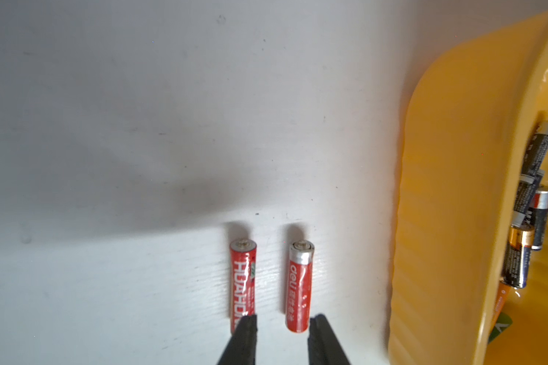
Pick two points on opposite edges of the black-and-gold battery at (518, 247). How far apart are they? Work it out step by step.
Actual size ≈ 4.9 cm
Endpoints: (512, 286), (523, 224)
Apparent size = √((523 - 512)² + (286 - 224)²) = 63 px
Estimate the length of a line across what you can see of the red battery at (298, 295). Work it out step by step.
Actual size ≈ 4.9 cm
Endpoints: (296, 332), (302, 240)
Apparent size = √((302 - 296)² + (332 - 240)²) = 92 px
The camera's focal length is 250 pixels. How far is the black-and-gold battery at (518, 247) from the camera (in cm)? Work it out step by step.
Depth = focal length · actual size / apparent size = 250 · 4.9 / 63 = 19.4 cm
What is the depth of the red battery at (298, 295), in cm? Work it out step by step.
Depth = focal length · actual size / apparent size = 250 · 4.9 / 92 = 13.3 cm
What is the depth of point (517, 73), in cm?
8.1
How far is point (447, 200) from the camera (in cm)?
11.1
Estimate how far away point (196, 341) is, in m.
0.133
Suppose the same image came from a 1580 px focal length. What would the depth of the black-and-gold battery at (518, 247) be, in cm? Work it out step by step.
Depth = focal length · actual size / apparent size = 1580 · 4.9 / 63 = 122.9 cm
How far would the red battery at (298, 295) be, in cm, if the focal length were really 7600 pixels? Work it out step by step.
Depth = focal length · actual size / apparent size = 7600 · 4.9 / 92 = 404.8 cm
